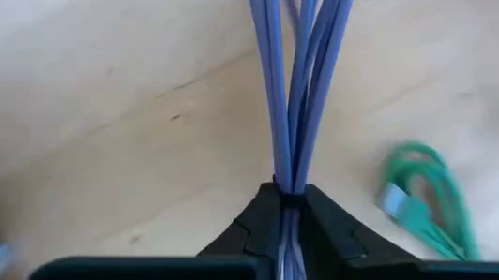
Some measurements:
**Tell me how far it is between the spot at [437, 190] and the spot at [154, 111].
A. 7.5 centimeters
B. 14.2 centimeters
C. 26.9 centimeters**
B

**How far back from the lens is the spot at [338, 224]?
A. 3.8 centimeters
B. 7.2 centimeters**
B

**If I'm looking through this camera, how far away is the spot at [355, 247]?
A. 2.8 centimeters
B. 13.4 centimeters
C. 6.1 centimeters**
C

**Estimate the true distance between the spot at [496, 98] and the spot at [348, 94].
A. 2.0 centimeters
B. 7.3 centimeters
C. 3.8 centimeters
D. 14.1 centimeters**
B

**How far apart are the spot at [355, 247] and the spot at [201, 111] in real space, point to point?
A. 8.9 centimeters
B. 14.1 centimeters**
A

